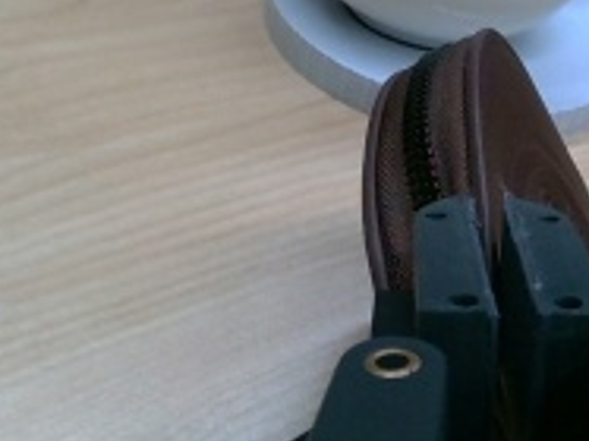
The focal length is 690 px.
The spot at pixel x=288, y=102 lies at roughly 0.268 metres from the camera.
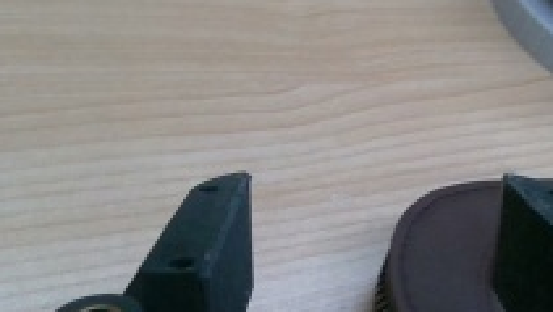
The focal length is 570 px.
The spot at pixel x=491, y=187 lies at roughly 0.162 metres from the camera.
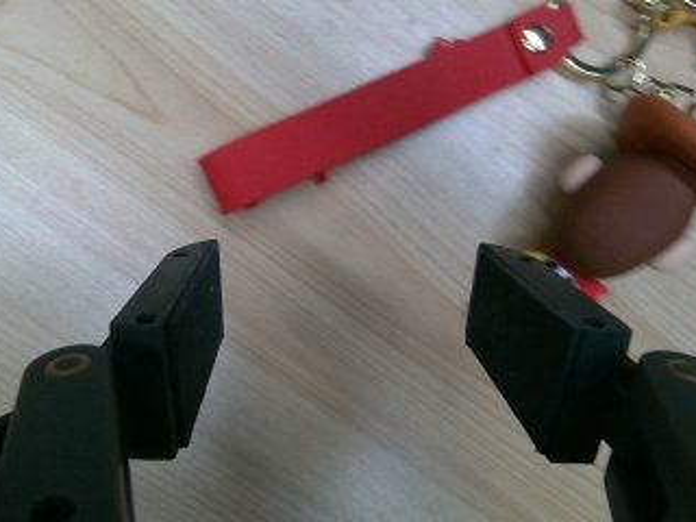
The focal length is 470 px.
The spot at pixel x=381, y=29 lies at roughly 0.131 metres from the camera.
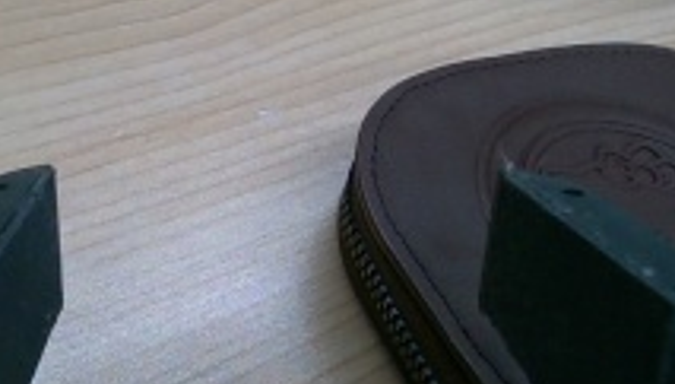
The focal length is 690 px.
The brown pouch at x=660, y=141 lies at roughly 0.161 metres from the camera.
